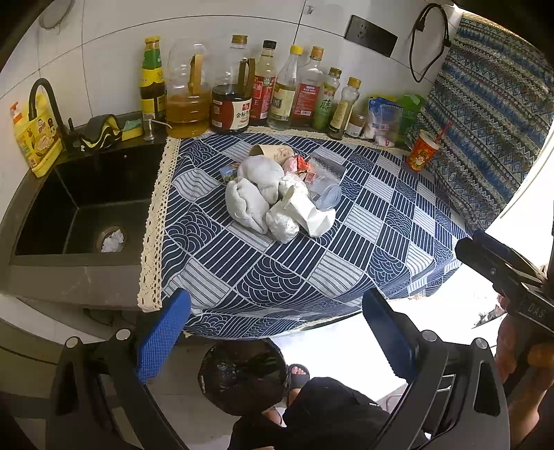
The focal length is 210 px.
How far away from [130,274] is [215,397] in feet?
1.382

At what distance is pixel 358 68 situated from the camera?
0.471 metres

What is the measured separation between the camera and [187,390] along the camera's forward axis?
750 mm

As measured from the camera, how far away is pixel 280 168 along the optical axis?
1.149 ft

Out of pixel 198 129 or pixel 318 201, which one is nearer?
pixel 318 201

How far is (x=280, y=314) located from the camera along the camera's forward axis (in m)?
0.399

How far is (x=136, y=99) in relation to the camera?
0.415 meters

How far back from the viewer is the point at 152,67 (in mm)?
321

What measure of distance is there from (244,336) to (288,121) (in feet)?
1.775

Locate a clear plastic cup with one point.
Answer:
(325, 197)

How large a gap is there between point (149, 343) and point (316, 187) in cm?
34.7

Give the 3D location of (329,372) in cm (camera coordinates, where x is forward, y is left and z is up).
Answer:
(96.6, -28.1, -77.4)

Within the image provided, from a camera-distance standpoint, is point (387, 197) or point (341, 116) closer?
point (387, 197)

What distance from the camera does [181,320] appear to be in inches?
3.78

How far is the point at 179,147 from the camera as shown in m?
0.426

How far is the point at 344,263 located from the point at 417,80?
0.676m

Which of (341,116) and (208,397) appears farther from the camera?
(341,116)

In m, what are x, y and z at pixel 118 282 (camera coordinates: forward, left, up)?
(0.243, 0.233, -0.075)
